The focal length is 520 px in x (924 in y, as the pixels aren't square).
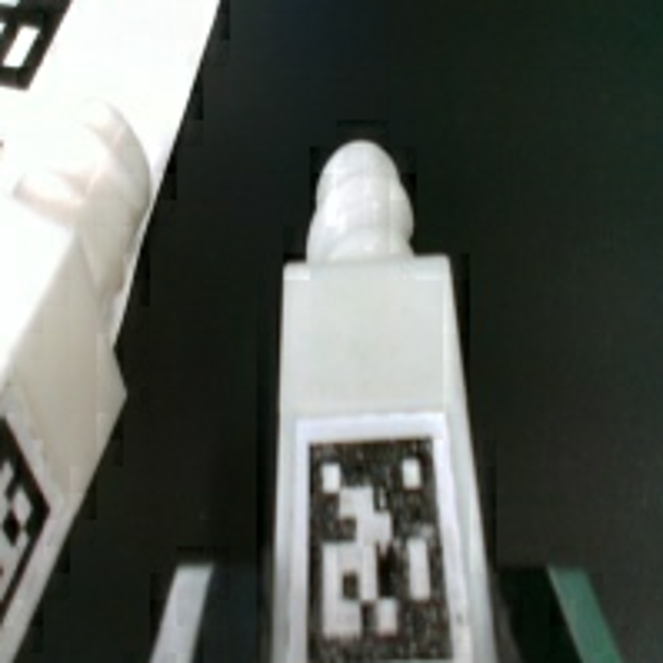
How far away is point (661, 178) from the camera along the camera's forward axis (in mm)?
142

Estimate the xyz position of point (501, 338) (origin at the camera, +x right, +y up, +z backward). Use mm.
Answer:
(41, -1, -125)

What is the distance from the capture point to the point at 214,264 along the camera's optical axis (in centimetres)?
13.6

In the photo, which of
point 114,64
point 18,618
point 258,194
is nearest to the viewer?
point 18,618

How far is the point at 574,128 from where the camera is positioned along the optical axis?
15.0cm

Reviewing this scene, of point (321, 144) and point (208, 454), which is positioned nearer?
point (208, 454)

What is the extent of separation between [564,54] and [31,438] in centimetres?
15.4

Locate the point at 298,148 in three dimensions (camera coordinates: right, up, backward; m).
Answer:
(-0.010, 0.030, -0.151)

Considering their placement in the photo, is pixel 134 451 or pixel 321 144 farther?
pixel 321 144

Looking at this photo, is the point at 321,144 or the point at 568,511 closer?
the point at 568,511

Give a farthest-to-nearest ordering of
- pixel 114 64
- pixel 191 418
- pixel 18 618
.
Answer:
pixel 114 64 > pixel 191 418 > pixel 18 618

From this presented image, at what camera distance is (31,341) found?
0.311 feet

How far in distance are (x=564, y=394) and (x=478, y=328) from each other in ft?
0.07

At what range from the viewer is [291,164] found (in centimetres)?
14.9

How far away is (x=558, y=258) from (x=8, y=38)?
17.3 centimetres

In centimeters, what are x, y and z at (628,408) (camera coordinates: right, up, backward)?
(6.7, -1.0, -11.8)

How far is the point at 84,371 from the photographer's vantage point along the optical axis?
0.11 meters

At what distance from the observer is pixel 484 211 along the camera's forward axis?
0.459ft

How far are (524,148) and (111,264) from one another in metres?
0.11

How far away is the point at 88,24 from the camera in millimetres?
176

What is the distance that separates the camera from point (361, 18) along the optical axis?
17.2 cm

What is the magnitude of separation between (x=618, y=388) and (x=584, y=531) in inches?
0.93
